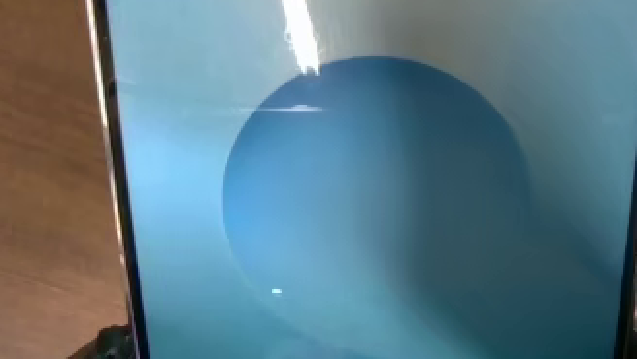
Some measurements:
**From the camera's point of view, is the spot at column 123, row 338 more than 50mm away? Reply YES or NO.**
YES

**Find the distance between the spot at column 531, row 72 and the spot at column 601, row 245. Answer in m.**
Close to 0.026m.

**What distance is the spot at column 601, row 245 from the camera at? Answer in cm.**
It's about 8.3cm away.

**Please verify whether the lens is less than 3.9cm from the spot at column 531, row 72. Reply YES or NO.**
NO

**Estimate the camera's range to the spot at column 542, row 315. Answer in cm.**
About 8.7cm from the camera.

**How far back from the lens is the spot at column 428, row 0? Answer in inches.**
Roughly 3.0in from the viewpoint.

